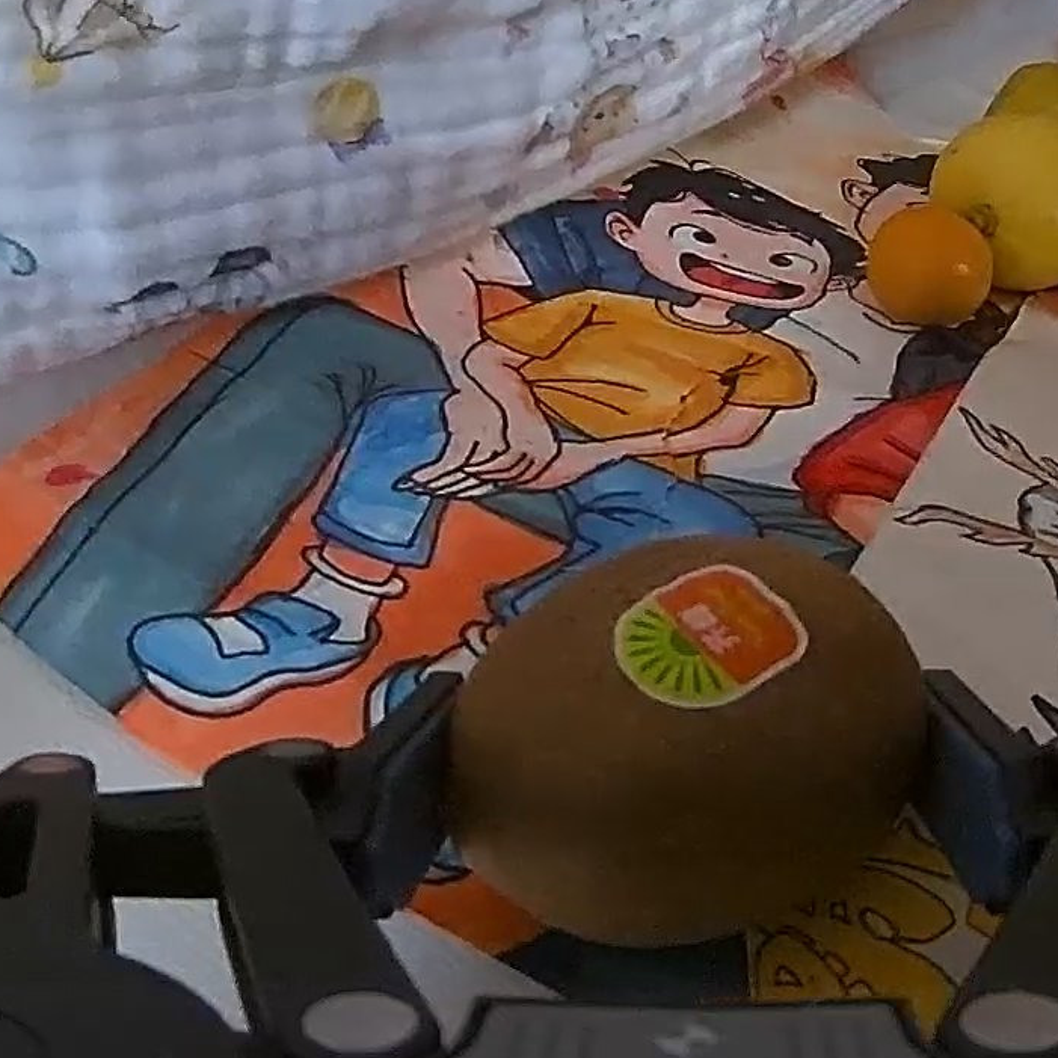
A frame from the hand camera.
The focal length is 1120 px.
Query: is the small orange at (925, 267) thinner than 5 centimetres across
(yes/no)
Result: Yes.
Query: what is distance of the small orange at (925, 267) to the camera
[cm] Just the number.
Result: 29.6
